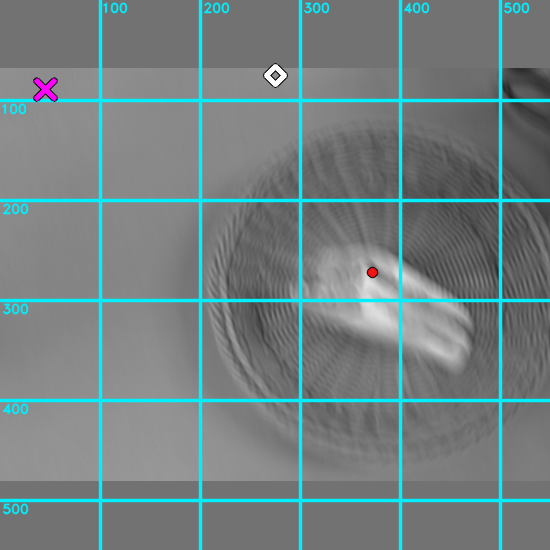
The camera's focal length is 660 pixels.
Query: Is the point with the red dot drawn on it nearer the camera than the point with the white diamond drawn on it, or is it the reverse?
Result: That would be the point with the red dot drawn on it.
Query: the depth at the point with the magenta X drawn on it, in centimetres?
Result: Roughly 66.3cm from the viewpoint.
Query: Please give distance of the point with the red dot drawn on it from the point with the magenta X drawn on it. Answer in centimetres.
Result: About 38.9cm.
